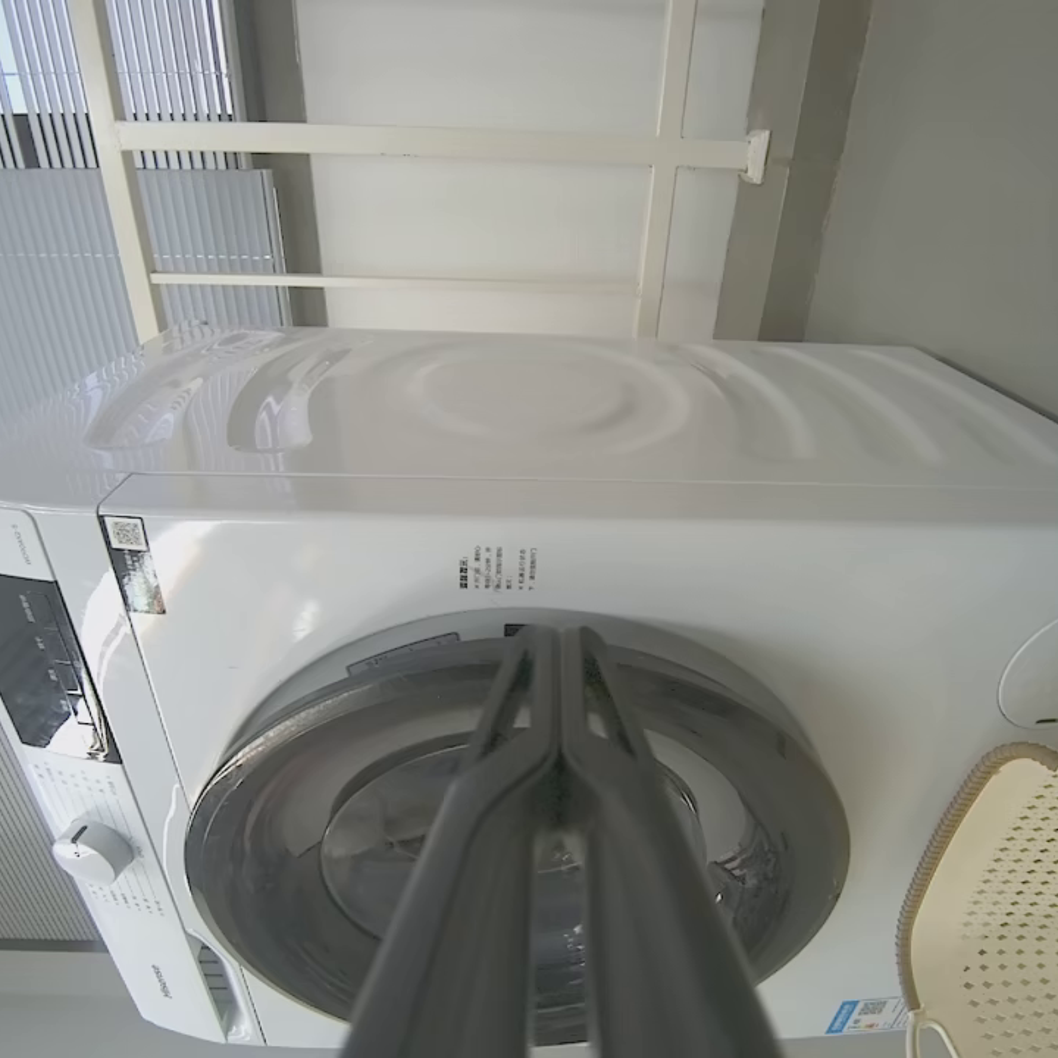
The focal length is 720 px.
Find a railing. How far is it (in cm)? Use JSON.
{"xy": [422, 138], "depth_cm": 99.9}
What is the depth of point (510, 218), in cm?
109.1
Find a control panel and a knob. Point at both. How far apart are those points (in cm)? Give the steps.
Control panel: pixel (30, 660), depth ≈ 44.7 cm
Knob: pixel (91, 851), depth ≈ 51.4 cm
Difference across the image ≈ 15.3 cm
Depth difference = 51.4 - 44.7 = 6.7 cm
Total distance = √(difference across the image² + depth difference²) = √(15.3² + 6.7²) = 16.7 cm
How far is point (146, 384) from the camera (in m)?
0.553
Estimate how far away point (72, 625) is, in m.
0.428
